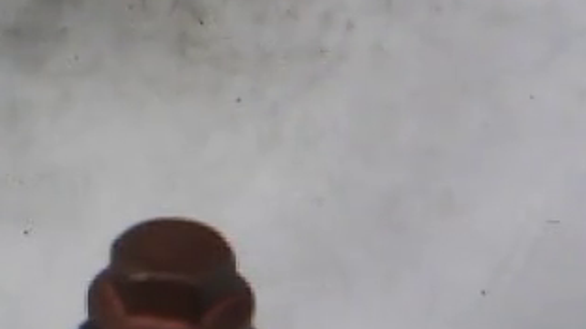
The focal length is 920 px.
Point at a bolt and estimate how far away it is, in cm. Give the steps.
Pixel: (173, 294)
Opposite edges: (92, 285), (248, 285)
Apparent size = 248 - 92 = 156 px
Physical size ≈ 1.8 cm
Depth = focal length × physical size / apparent size = 920 × 1.8 / 156 = 10.6 cm
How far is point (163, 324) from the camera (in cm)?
10.3
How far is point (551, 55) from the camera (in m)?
0.375
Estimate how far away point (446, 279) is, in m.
0.370
